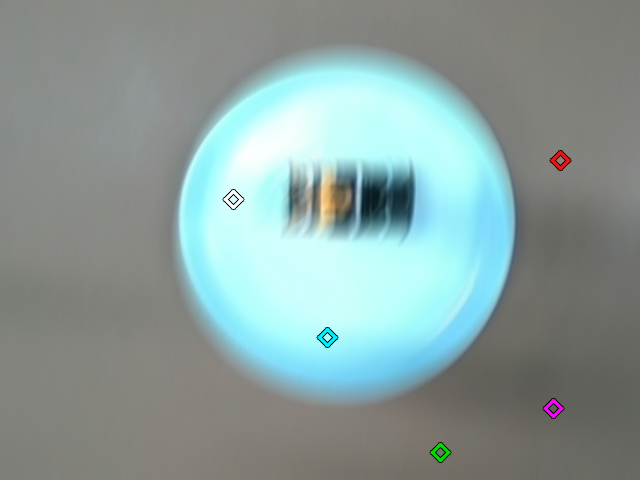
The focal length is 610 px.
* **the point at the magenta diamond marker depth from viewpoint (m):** 0.359
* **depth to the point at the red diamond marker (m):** 0.345
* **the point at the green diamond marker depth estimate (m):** 0.367
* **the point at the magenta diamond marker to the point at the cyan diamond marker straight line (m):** 0.146
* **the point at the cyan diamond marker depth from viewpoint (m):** 0.357
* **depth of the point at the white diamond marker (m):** 0.351
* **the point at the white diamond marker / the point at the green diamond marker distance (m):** 0.198
